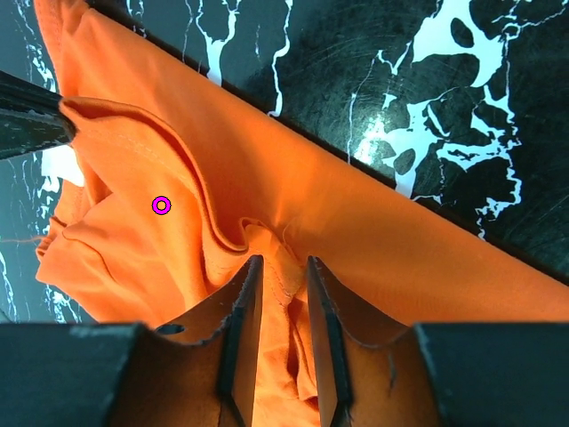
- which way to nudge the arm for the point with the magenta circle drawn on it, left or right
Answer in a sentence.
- The point with the magenta circle drawn on it? left.
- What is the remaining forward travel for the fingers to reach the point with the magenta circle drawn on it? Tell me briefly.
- 3.1 cm ahead.
